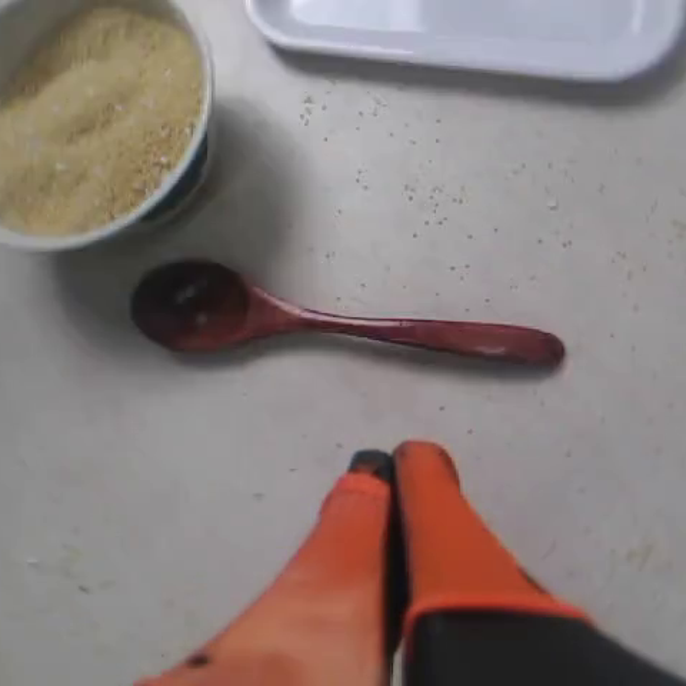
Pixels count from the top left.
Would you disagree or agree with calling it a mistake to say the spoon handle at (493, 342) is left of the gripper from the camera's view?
Agree
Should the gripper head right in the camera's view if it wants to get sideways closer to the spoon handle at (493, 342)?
Yes
